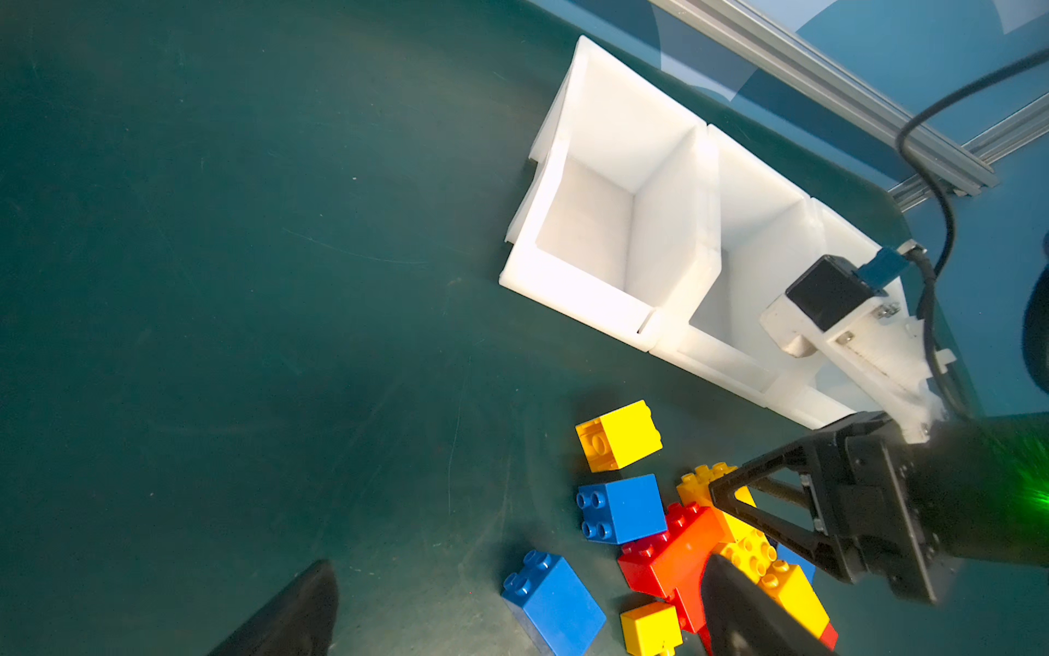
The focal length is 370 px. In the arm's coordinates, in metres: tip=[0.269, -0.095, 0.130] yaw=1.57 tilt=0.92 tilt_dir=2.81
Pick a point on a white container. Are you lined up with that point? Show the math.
White container: at (572, 296)
Where the gripper would land if lowered vertically: (435, 522)
Error right in the picture ≈ 0.078 m
Error up in the picture ≈ 0.130 m
Picture right, in the arm's axes = (cos(yaw), sin(yaw)) = (cos(1.57), sin(1.57)) = (0.001, 1.000)
Picture up, in the arm's axes = (-sin(yaw), cos(yaw)) = (-1.000, 0.001)
Move = error right × picture right + error up × picture up = 0.078 × (0.001, 1.000) + 0.130 × (-1.000, 0.001) = (-0.130, 0.078) m
New position = tip + move = (0.269, -0.095) + (-0.130, 0.078) = (0.139, -0.017) m
Distance to move = √((-0.130)² + 0.078²) = 0.152 m
Lined up (within 0.02 m)? 0.152 ≥ 0.02, so no
